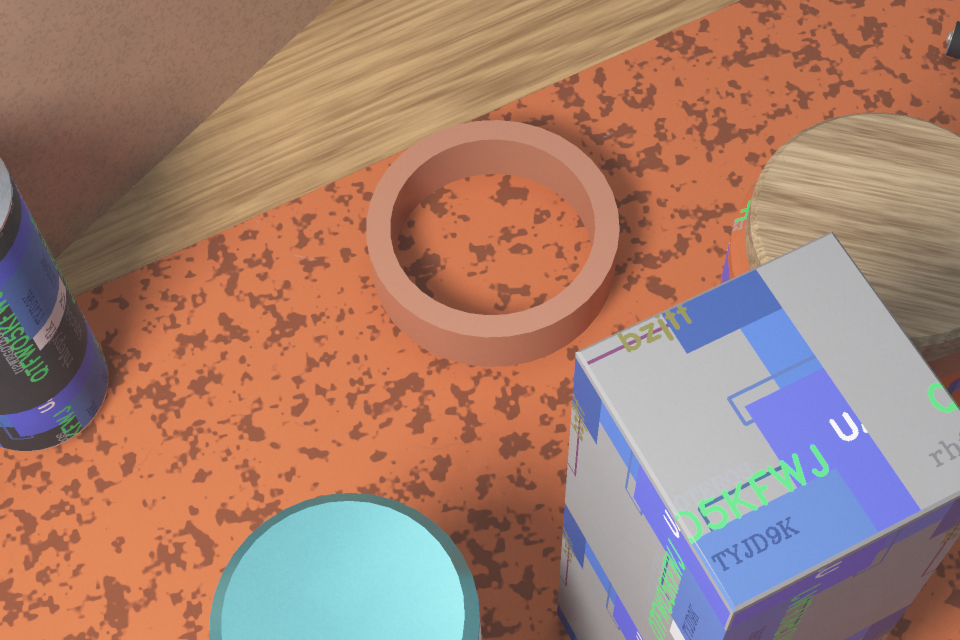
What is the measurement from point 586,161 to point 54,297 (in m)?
0.20

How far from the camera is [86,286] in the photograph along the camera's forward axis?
1.976 feet

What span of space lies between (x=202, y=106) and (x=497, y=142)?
4.80 inches

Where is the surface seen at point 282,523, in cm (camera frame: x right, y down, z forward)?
(-5.5, 5.7, 43.9)

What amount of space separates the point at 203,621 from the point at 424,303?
0.14m

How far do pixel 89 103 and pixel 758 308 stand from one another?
29.9 centimetres

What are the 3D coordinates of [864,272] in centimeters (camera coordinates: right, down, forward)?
(11.0, -1.4, 45.1)

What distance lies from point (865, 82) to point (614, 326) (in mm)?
153

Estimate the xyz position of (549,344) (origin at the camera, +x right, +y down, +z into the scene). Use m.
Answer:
(0.025, 0.009, 0.577)

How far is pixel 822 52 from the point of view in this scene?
647 mm

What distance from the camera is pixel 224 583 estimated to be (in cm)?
43.3

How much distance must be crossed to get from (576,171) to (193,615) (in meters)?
0.21

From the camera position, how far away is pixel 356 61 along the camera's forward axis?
2.130 feet

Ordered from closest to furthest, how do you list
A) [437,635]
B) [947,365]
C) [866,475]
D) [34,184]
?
[866,475], [437,635], [947,365], [34,184]

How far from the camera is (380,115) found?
25.05 inches

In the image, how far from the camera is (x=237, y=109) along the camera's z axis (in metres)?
0.64

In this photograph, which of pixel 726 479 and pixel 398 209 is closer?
pixel 726 479

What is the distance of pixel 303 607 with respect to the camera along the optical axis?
42.8cm

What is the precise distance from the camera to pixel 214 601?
0.43 metres

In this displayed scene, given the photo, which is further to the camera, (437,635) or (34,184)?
(34,184)

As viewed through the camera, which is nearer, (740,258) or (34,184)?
(740,258)

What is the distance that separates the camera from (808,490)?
0.34 m

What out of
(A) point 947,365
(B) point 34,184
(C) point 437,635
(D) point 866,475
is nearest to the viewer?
(D) point 866,475
